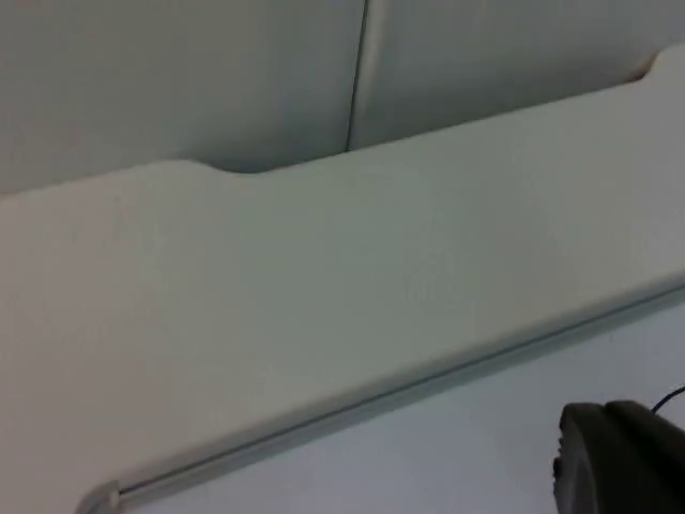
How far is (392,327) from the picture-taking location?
39.6cm

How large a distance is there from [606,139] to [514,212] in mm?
112

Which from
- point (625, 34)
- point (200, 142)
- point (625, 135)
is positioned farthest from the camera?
point (625, 34)

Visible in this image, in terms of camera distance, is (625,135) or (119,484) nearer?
(119,484)

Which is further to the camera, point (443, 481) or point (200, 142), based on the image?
point (200, 142)

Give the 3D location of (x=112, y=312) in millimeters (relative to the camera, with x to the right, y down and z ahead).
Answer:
(-136, 25, 385)

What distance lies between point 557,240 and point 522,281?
45 mm

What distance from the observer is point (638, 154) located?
1.634 feet

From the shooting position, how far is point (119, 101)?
0.415 meters

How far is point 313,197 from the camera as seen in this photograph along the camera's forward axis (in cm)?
44.7

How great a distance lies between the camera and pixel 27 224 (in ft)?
1.352

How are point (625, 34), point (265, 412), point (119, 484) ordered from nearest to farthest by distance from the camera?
point (119, 484) → point (265, 412) → point (625, 34)

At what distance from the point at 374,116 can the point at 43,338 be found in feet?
0.983

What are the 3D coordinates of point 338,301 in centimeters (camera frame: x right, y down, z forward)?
(-0.5, 2.0, 40.3)

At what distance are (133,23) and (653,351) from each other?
1.182 feet

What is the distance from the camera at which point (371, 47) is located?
1.551ft

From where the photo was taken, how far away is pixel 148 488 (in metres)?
0.333

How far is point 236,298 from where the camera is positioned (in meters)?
0.398

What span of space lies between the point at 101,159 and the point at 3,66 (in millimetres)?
87

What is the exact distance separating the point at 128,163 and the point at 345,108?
0.169 metres

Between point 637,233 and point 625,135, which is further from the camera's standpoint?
point 625,135

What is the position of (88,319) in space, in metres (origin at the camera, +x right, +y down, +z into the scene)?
(-0.149, 0.029, 0.381)

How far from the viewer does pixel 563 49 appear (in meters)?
0.548
